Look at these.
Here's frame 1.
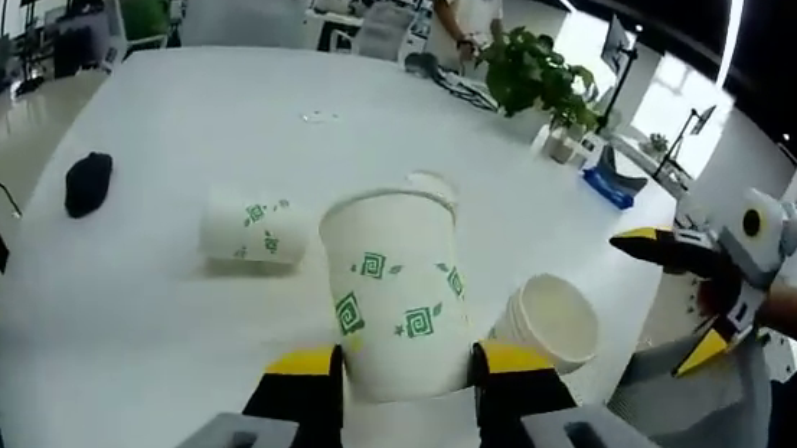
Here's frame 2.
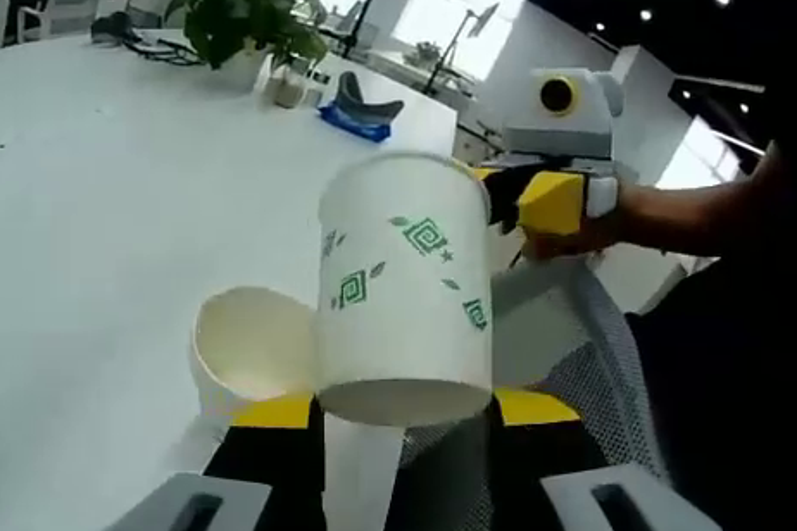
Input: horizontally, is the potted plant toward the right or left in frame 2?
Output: Left
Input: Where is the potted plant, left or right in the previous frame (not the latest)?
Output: Right
